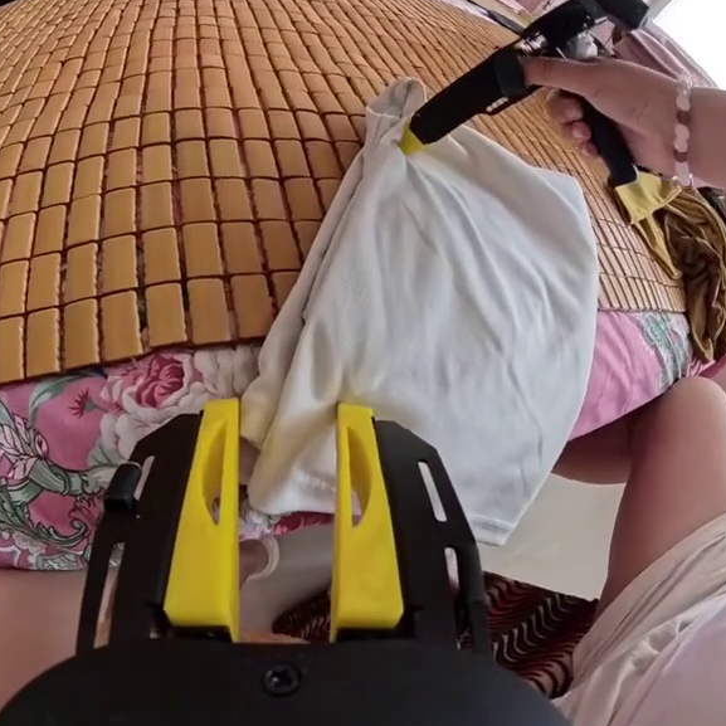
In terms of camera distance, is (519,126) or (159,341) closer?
(159,341)

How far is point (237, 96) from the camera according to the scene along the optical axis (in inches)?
9.45

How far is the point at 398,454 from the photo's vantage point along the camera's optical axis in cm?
10.0

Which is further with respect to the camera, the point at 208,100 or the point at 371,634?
the point at 208,100

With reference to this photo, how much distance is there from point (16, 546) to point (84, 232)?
192 millimetres

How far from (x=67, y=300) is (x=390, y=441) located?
0.608 feet

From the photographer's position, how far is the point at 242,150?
22.4 centimetres

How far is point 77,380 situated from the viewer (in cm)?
14.4

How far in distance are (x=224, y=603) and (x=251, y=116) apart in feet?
1.016

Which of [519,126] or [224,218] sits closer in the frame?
[224,218]

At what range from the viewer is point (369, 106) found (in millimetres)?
271

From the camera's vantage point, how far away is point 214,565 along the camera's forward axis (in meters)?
0.060

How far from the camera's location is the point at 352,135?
268 mm

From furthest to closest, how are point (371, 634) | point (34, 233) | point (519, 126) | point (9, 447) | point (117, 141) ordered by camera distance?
1. point (519, 126)
2. point (117, 141)
3. point (34, 233)
4. point (9, 447)
5. point (371, 634)

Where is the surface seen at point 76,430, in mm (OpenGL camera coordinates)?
(-145, -32, -138)

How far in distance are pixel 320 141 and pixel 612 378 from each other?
336 millimetres

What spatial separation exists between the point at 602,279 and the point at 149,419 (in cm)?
42.9

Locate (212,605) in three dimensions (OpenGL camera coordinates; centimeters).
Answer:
(-2.7, -4.6, -5.2)

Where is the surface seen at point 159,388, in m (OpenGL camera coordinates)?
(-0.103, -0.011, -0.160)

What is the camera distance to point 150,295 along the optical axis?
6.58 inches

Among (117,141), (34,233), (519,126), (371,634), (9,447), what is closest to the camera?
(371,634)

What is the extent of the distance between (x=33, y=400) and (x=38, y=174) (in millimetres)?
167

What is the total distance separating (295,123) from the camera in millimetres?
249
